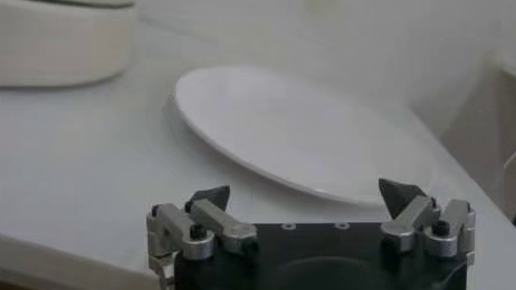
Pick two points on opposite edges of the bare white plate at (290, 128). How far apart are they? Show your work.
True span ~ 29.1 cm
Opposite edges: (177, 83), (429, 187)
Span in the image = sqrt((429 - 177)**2 + (187 - 83)**2) = 273 px
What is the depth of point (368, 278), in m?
0.129
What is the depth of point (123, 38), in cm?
42.3
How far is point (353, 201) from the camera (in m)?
0.310
